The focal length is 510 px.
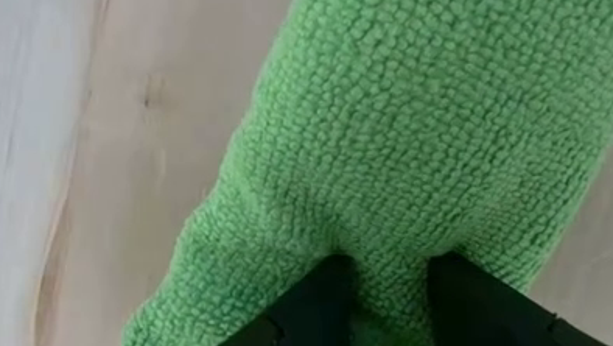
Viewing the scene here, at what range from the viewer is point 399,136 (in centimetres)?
8.9

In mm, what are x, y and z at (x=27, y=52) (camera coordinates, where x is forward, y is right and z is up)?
(115, -61, 26)

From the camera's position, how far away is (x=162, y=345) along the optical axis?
0.108 m

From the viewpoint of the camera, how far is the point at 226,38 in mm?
102

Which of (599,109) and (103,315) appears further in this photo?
(103,315)

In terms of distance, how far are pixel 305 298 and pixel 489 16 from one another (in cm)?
5.6

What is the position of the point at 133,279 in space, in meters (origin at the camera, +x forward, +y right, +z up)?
(0.117, -0.039, -0.024)

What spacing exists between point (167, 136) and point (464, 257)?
0.066 metres

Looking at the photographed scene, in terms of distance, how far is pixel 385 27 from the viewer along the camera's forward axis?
0.086 meters

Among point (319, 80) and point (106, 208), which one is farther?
point (106, 208)

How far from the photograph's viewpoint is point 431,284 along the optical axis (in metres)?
0.096

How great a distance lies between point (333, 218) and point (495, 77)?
0.127 feet

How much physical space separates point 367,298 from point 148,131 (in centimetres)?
5.7

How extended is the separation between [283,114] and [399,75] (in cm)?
2.2

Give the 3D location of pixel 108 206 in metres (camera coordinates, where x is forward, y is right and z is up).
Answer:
(0.115, -0.044, -0.007)

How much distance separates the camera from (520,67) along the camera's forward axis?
0.084 m

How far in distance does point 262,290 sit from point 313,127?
0.113 ft

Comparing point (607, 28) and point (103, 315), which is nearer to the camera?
point (607, 28)

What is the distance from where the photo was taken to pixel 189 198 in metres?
0.110

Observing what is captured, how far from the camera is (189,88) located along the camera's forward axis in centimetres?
10.6

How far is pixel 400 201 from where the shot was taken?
9.2cm
